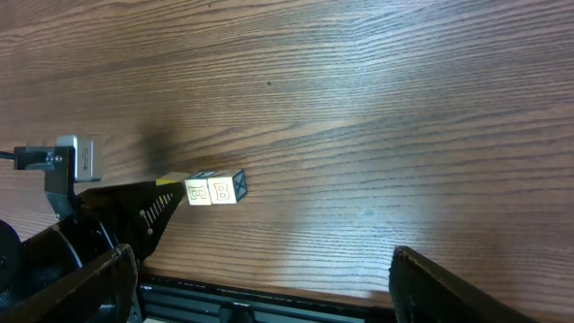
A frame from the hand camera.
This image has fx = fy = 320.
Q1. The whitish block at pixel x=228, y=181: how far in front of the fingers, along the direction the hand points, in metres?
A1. 0.213 m

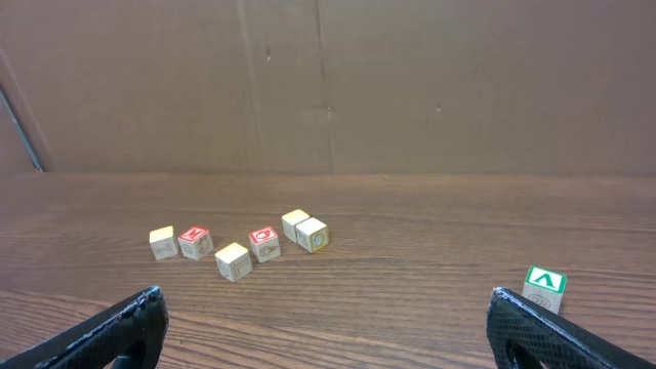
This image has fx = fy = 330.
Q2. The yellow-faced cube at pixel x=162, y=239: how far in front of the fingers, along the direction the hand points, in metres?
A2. 0.299 m

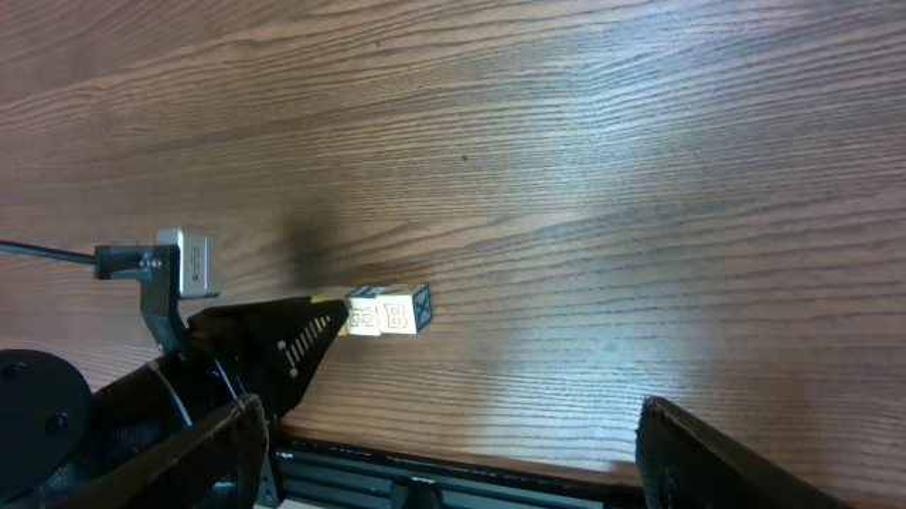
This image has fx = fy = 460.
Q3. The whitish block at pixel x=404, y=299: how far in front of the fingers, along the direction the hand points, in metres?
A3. 0.215 m

